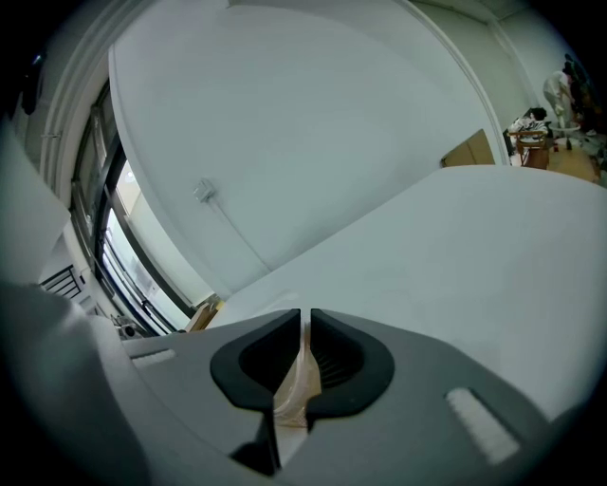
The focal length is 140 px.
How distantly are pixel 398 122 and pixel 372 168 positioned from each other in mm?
278

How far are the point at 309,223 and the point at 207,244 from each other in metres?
0.538

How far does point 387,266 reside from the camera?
0.839 feet

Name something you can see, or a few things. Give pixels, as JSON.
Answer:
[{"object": "thin clear lip", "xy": [302, 371]}]

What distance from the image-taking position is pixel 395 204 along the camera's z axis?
1.321ft

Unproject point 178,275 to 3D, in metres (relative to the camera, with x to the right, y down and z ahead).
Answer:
(-1.217, 0.351, 1.094)

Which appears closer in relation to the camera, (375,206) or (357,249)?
(357,249)

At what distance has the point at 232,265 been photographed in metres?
0.694

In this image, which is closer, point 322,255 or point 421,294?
point 421,294

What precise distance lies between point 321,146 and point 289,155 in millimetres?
138

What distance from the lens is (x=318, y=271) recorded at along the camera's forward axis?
40.0 centimetres

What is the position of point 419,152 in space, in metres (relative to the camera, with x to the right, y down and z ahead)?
(0.555, -0.421, 0.512)

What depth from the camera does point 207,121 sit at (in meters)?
0.469

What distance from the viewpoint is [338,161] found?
54.4 cm

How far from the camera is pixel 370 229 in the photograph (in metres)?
0.394

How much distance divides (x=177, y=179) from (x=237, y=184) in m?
0.352

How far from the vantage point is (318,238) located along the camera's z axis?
2.122 ft

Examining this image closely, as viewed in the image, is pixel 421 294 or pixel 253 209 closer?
pixel 421 294
